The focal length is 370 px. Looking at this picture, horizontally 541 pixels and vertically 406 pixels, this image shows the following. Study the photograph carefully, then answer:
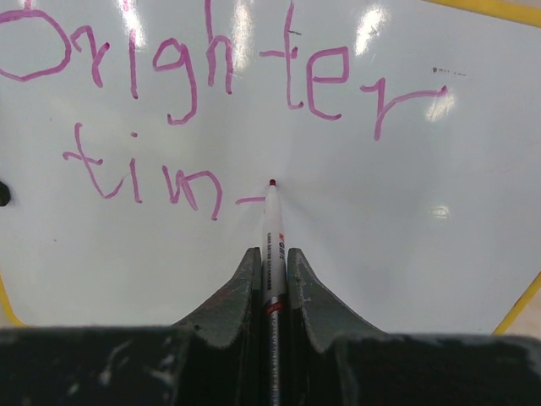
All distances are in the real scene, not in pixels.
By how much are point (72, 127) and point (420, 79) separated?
0.568 feet

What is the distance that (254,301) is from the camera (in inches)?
3.53

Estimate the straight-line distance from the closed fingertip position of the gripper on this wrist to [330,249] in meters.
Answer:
0.076

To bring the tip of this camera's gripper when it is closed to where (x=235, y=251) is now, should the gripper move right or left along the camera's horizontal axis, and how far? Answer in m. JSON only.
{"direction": "left", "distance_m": 0.025}

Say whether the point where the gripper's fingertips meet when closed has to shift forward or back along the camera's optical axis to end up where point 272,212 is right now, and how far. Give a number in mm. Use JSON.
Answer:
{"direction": "forward", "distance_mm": 24}

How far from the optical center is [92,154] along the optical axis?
0.657ft

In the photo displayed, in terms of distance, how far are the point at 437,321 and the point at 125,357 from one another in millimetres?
253

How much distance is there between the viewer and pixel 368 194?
19.4cm

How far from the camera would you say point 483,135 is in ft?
0.550

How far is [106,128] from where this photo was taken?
0.191 metres

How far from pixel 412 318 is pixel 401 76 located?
0.163 m

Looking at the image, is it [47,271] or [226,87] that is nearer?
[226,87]

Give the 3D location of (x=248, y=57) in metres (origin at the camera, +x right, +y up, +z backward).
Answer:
(-0.010, 0.065, -0.164)

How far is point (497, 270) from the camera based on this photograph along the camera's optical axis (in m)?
0.210

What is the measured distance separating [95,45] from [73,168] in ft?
0.233

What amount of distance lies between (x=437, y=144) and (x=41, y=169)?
0.212 metres

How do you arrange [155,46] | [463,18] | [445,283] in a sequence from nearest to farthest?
[463,18]
[155,46]
[445,283]

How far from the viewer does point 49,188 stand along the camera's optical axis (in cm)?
21.5

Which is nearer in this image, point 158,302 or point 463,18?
point 463,18

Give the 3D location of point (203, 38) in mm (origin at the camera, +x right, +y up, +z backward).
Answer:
(-29, 72, -162)

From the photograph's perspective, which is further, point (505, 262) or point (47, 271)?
point (47, 271)

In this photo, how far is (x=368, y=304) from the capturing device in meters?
0.239

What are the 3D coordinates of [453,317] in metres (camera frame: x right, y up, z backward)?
(0.123, -0.077, -0.237)

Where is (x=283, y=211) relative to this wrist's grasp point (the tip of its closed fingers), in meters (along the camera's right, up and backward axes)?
(0.004, 0.017, -0.058)

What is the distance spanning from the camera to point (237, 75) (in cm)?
16.9

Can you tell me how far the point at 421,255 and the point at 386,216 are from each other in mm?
36

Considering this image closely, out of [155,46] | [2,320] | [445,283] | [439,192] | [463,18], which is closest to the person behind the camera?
[463,18]
